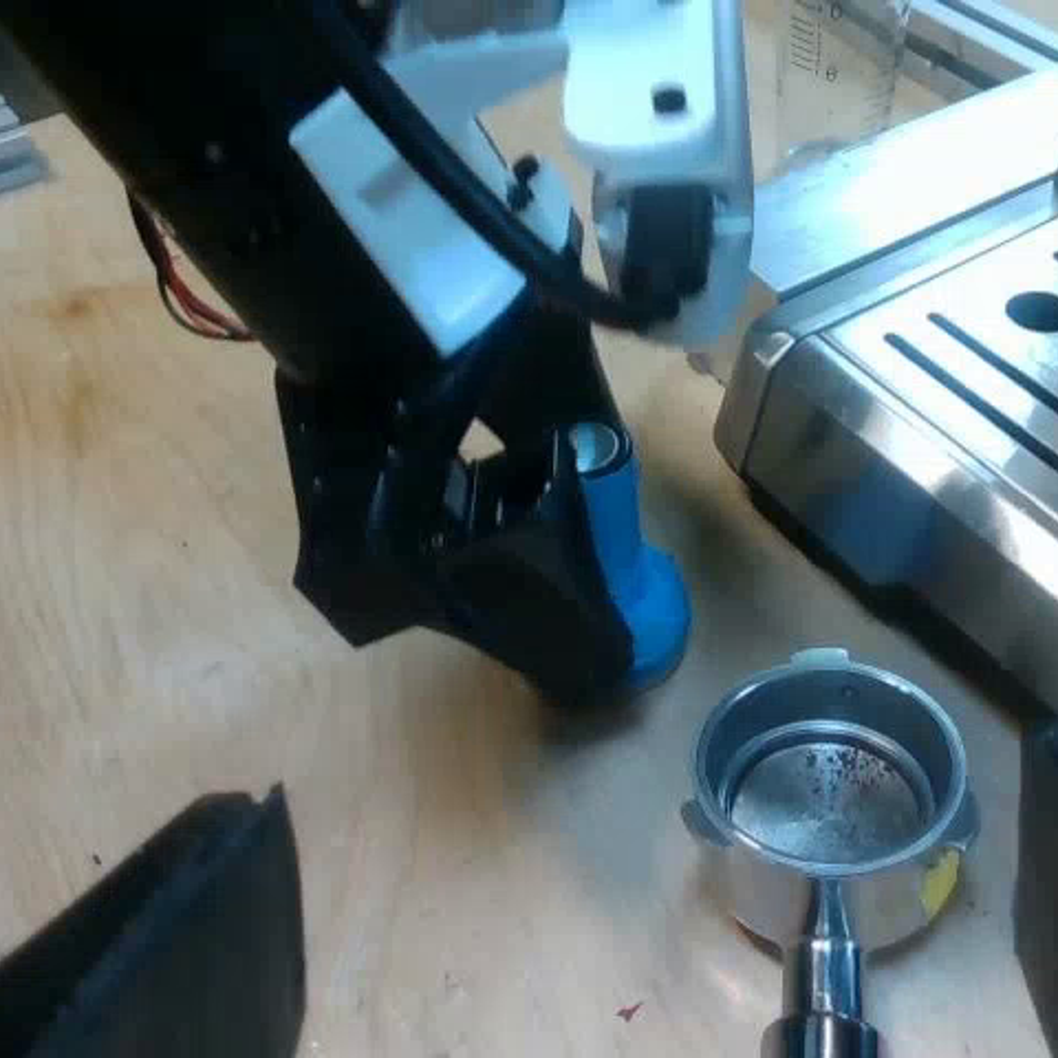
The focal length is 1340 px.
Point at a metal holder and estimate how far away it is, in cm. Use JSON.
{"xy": [836, 816], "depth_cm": 30.5}
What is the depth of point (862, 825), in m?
0.302
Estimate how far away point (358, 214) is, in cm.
24.5
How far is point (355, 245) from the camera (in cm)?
24.8
